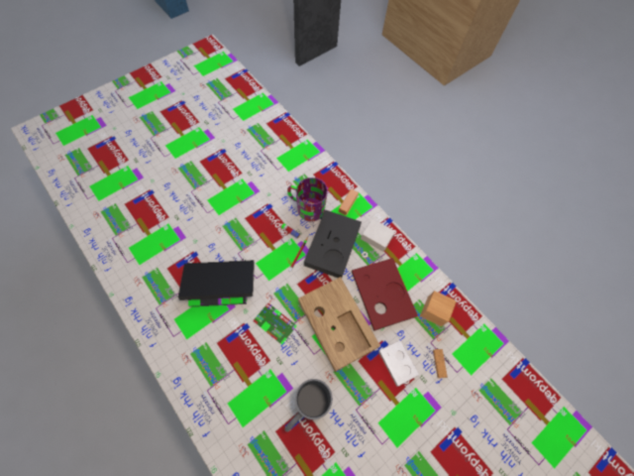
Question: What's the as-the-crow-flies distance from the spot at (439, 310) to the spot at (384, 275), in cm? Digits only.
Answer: 14.5

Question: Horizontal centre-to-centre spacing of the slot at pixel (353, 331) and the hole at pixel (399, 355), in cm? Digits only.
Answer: 10.9

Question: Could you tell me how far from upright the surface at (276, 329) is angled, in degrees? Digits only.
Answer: 90

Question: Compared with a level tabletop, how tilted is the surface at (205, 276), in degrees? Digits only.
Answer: 15

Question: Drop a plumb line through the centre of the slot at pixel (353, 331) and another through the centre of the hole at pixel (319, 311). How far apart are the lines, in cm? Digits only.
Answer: 8.6

